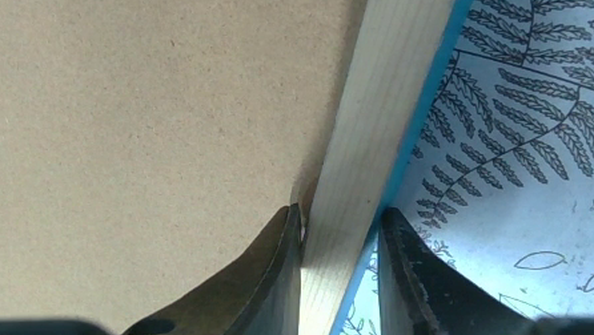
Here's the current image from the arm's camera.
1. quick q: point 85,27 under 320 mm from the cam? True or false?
True.
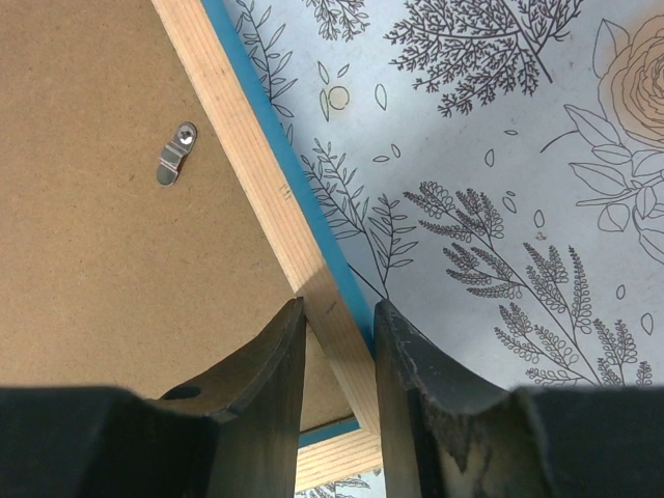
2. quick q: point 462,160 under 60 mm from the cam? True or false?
False.
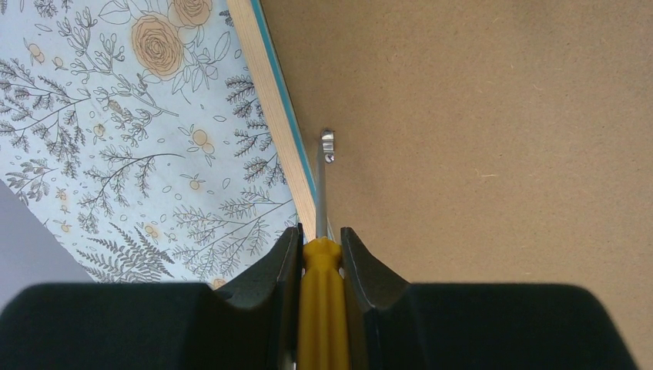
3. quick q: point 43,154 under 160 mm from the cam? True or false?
False.
